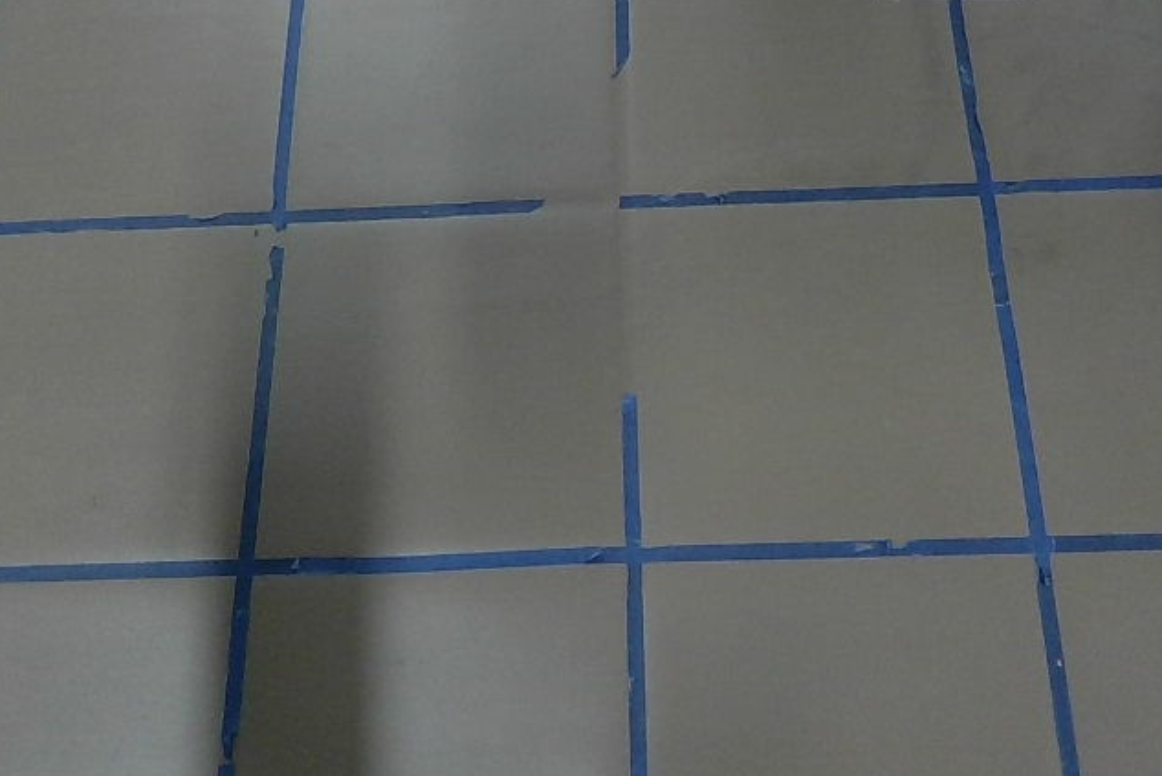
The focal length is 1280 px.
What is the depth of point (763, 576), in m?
0.775
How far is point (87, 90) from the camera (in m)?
0.947
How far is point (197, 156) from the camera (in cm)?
91.7
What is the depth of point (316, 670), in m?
0.768
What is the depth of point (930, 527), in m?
0.784
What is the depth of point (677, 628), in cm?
76.9
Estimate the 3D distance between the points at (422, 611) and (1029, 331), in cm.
42.3
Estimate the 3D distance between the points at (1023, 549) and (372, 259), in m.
0.457
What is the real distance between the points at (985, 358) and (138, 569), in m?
0.552
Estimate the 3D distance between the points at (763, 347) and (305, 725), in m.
0.362
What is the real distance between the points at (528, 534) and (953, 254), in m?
0.336
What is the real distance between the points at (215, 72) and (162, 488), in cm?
30.9
